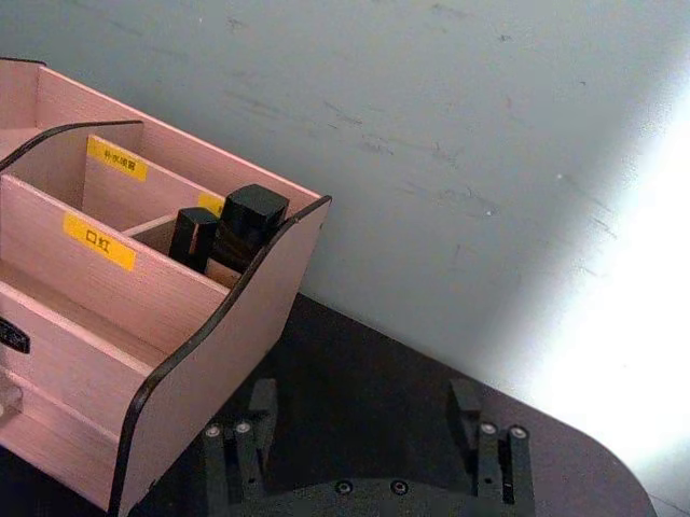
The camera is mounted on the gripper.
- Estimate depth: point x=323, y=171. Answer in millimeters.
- Roughly 413 mm.
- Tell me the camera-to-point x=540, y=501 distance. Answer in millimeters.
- Roughly 326 mm.
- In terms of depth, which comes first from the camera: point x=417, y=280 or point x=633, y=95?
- Point x=633, y=95.
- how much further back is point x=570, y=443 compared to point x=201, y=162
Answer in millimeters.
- Roughly 70 mm.
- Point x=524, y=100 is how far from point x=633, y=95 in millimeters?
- Roughly 79 mm.
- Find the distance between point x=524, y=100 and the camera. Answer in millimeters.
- Roughly 347 mm.
